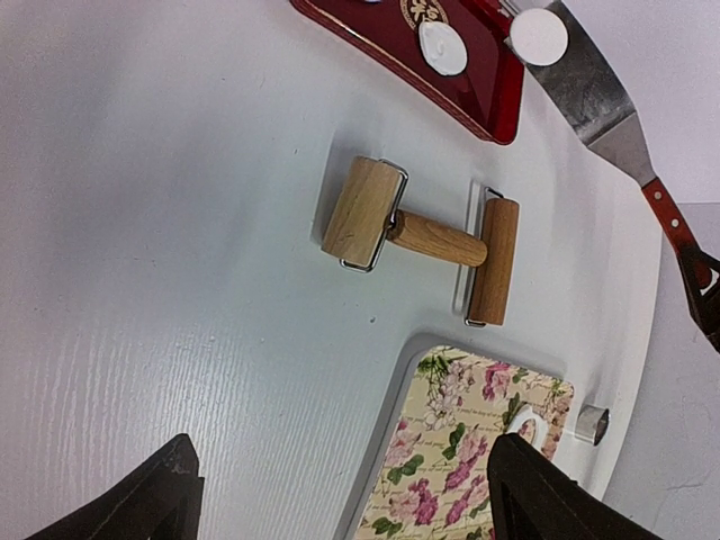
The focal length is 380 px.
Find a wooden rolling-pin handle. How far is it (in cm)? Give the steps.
Location: (416, 233)
Endpoints: (433, 256), (444, 225)
Apparent size = √((444 - 433)² + (256 - 225)²) = 33 px
True size ≈ 2.2 cm
Distance from the camera = focal length · true size / apparent size = 380 · 2.2 / 33 = 25.3 cm
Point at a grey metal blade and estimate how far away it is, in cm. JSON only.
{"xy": [581, 83], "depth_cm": 28.1}
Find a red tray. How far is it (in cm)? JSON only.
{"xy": [480, 98], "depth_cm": 31.6}
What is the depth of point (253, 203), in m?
0.217
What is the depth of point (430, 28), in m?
0.276
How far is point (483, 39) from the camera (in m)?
0.323
